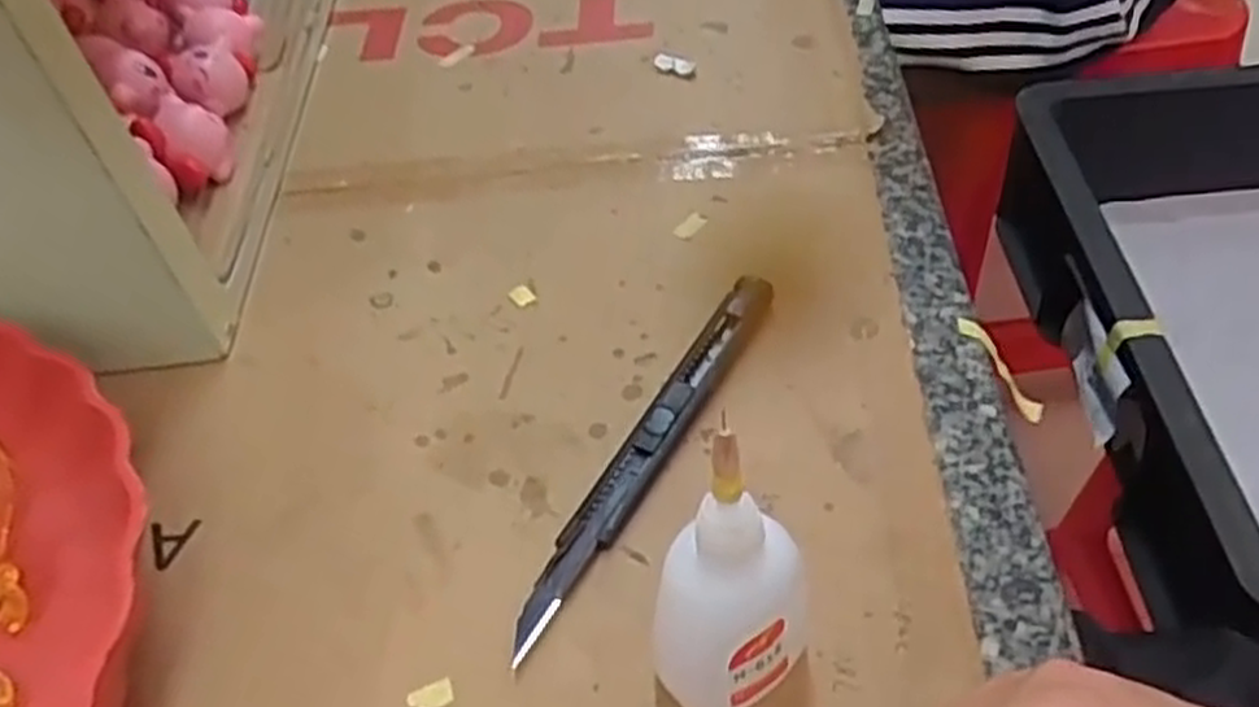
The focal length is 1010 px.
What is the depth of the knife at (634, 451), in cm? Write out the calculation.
Opposite edges: (771, 285), (510, 663)
Actual size across the view ~ 15.2 cm
Apparent size = sqrt((771 - 510)**2 + (663 - 285)**2) = 459 px
Depth = focal length * actual size / apparent size = 1010 * 15.2 / 459 = 33.4 cm
